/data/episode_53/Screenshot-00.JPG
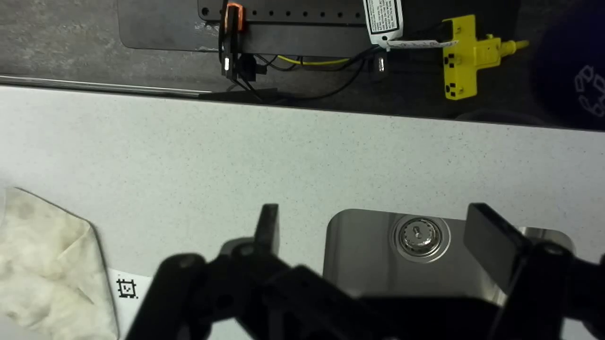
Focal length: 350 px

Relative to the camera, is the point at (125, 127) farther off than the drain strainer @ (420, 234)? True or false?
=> false
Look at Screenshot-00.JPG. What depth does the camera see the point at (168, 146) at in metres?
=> 0.579 m
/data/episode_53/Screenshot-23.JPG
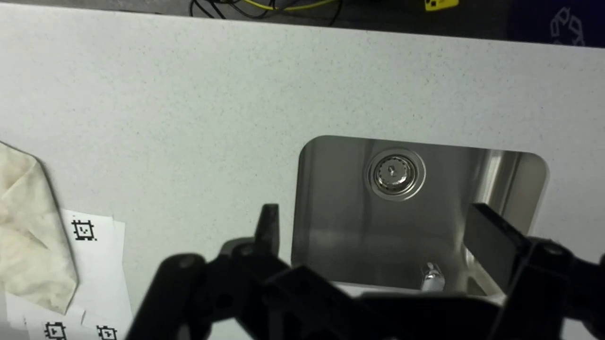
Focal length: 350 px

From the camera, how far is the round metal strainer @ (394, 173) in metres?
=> 0.716 m
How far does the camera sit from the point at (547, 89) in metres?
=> 0.484 m
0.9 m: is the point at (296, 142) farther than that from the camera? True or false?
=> false
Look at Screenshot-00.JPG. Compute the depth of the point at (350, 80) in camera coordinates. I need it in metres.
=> 1.340 m
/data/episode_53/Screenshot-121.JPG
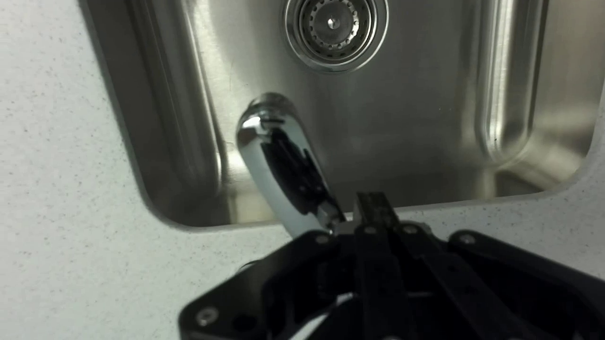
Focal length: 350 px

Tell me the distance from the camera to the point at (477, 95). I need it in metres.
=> 0.413 m
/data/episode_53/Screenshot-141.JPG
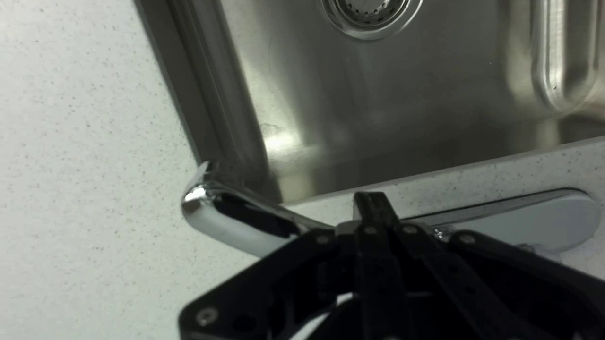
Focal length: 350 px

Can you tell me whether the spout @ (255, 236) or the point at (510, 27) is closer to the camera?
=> the spout @ (255, 236)
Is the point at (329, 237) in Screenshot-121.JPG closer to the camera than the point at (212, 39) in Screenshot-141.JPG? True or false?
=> true
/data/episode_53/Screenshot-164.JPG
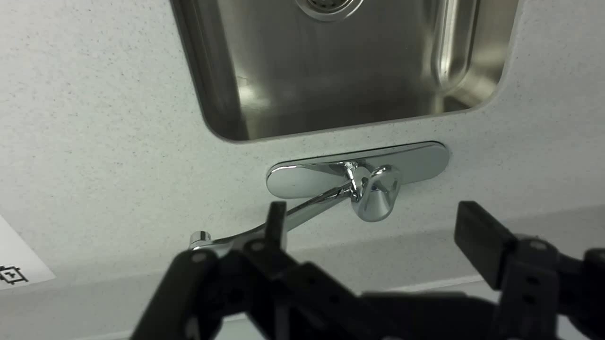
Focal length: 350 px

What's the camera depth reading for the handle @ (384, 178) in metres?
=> 0.344 m
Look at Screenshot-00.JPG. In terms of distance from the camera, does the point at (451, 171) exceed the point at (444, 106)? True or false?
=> false
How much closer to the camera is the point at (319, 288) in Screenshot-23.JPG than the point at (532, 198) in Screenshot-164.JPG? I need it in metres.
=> 0.468 m
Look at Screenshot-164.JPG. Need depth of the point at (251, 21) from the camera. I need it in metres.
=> 0.512 m
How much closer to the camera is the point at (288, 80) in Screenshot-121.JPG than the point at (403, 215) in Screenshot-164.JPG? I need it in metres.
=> 0.133 m
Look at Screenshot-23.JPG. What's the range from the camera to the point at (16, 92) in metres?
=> 0.537 m
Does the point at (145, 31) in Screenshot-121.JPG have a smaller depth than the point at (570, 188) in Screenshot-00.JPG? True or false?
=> true
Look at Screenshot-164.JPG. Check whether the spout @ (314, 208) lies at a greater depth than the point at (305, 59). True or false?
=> false
